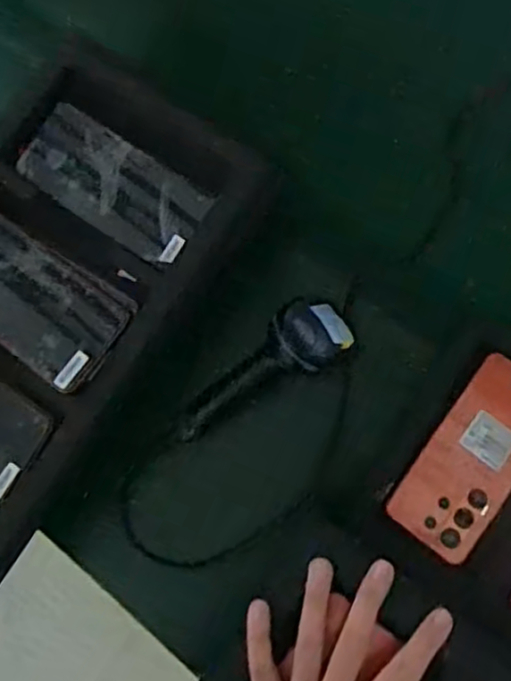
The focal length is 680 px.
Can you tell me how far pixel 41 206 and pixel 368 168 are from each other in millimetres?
292

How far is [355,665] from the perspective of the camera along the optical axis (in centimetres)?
46.5

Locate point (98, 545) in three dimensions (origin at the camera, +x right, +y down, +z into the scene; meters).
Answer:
(-0.129, 0.167, 0.612)

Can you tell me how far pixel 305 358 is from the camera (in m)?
0.595

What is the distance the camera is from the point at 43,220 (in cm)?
59.5

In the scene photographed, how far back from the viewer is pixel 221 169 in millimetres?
570

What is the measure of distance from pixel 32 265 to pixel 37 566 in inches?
45.49

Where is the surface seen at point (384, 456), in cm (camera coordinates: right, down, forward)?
(11.9, 10.1, 63.1)

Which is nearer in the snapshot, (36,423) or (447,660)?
(447,660)

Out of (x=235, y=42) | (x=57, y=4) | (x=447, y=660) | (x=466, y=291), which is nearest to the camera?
(x=447, y=660)

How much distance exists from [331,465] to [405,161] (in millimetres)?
287

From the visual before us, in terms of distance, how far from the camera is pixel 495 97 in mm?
564

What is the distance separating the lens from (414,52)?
56.3 centimetres

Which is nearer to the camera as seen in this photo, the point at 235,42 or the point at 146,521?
the point at 235,42

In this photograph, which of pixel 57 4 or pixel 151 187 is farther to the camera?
pixel 57 4

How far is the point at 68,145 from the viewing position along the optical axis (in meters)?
0.592

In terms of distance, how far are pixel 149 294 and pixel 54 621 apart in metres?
1.222

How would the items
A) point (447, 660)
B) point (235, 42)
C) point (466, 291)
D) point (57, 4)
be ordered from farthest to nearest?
point (57, 4)
point (466, 291)
point (235, 42)
point (447, 660)

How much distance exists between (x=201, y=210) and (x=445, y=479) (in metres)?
0.318

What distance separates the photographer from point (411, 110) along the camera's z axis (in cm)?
58.6

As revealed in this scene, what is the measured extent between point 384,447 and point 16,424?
31.5 centimetres

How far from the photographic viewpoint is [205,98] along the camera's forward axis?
57.0cm

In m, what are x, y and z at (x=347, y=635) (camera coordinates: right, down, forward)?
(0.061, 0.188, 0.471)
